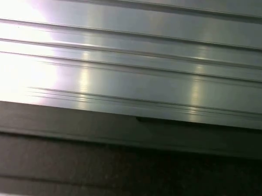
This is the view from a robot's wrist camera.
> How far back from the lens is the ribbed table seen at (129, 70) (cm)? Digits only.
21.8
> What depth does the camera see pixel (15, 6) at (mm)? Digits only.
208
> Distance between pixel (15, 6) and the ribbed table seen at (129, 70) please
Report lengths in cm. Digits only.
16.0
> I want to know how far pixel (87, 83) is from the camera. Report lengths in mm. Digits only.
228
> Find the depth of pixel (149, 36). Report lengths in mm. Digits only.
213
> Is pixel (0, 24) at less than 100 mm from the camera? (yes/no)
No
